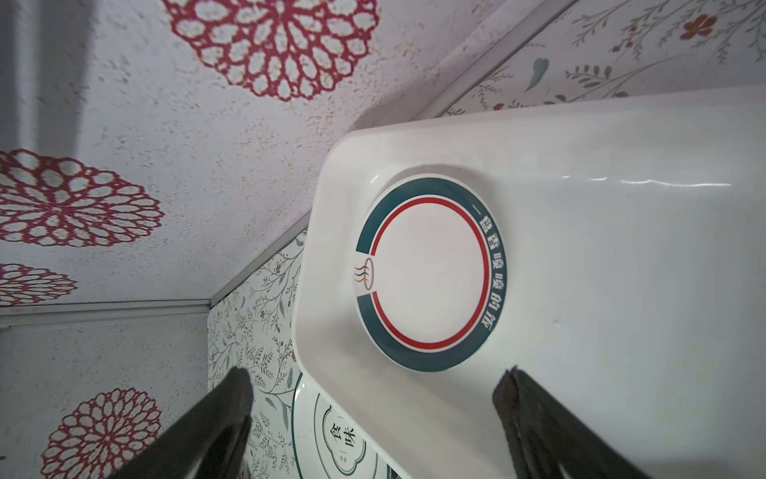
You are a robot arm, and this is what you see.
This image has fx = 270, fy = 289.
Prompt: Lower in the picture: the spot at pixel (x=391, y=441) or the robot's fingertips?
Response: The spot at pixel (x=391, y=441)

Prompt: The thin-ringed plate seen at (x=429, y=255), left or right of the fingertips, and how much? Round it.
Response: Right 5 centimetres

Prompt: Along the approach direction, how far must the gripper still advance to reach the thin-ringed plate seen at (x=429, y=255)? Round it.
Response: 18 centimetres

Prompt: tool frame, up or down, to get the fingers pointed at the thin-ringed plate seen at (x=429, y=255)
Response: Down

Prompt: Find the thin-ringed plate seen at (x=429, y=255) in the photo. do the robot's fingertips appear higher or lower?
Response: Lower

